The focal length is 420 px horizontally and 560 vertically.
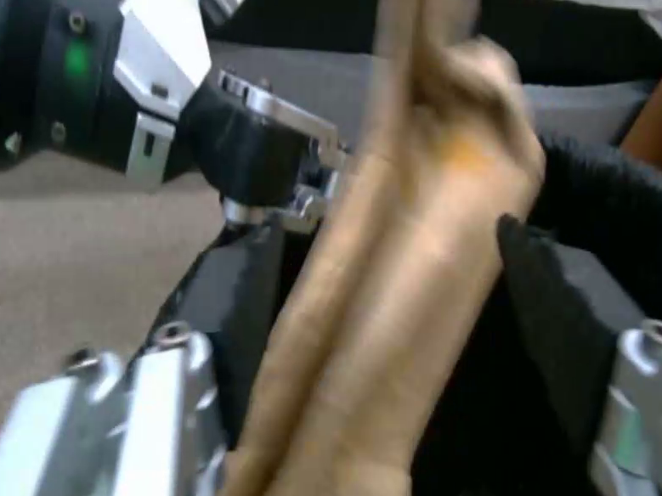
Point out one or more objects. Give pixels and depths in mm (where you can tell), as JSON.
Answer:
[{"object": "bin", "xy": [658, 227], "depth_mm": 178}, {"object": "paper bag", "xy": [403, 313]}]

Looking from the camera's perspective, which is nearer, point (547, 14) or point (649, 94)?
point (547, 14)

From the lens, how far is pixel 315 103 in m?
0.720

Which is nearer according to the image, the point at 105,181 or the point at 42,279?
the point at 42,279

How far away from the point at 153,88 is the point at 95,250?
55.2 cm

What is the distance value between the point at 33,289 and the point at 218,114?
55.6 cm

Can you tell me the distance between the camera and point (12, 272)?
1.922 feet

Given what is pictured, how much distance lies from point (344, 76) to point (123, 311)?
0.431m

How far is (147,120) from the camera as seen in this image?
0.153m

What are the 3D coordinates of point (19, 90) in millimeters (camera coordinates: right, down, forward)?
(-104, -40, 146)

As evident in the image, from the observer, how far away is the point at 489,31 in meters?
0.722

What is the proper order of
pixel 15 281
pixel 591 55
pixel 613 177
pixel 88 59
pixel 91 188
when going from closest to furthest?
1. pixel 88 59
2. pixel 613 177
3. pixel 15 281
4. pixel 91 188
5. pixel 591 55

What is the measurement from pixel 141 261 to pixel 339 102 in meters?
0.371

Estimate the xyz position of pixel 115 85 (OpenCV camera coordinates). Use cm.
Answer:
(-7.5, -4.3, 15.0)

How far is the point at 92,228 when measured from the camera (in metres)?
0.646

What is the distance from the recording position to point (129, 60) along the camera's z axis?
150 mm

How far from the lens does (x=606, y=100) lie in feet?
2.891

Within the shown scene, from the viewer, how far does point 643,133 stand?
3.026 feet
